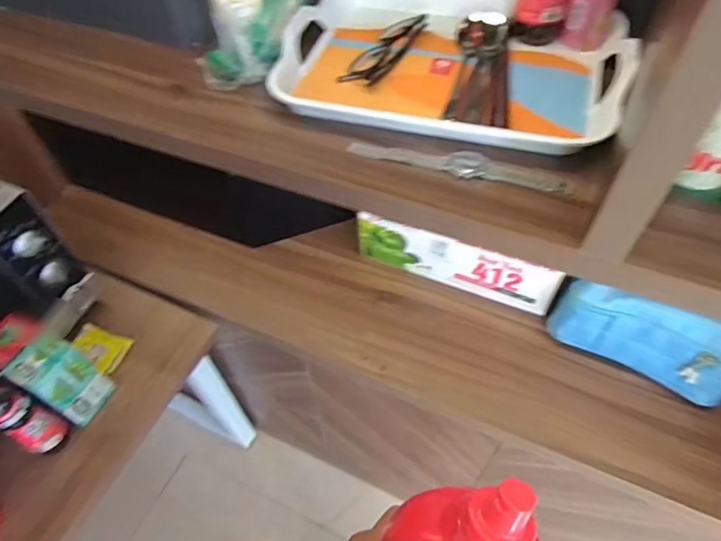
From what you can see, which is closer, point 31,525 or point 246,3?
point 246,3

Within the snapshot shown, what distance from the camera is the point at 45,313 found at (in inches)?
31.39

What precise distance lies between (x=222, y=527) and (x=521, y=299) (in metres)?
1.173

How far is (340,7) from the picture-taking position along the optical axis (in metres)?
0.633

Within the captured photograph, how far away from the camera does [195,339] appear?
837 millimetres

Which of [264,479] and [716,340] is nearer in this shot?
[716,340]

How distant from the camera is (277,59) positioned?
0.570m

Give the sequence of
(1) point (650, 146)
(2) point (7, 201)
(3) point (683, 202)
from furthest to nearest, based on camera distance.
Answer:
1. (2) point (7, 201)
2. (3) point (683, 202)
3. (1) point (650, 146)

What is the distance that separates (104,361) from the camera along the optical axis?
2.680ft

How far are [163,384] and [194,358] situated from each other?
66mm

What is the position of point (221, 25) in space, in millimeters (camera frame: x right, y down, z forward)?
(-150, -263, 540)

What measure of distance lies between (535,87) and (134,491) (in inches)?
54.49

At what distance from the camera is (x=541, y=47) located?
605 mm

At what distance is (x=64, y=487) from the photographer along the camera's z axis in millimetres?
720

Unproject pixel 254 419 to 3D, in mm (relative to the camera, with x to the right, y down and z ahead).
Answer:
(-306, 429, 1390)

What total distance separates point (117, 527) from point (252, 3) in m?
1.363

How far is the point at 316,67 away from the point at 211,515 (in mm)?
1359

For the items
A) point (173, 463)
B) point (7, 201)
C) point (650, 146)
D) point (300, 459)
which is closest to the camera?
point (650, 146)

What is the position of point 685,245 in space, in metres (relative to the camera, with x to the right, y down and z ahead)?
(0.318, -0.023, 0.504)

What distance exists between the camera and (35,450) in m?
0.700

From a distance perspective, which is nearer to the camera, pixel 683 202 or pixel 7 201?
pixel 683 202

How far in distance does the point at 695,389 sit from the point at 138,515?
4.508 feet

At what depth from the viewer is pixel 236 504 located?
1.466 metres
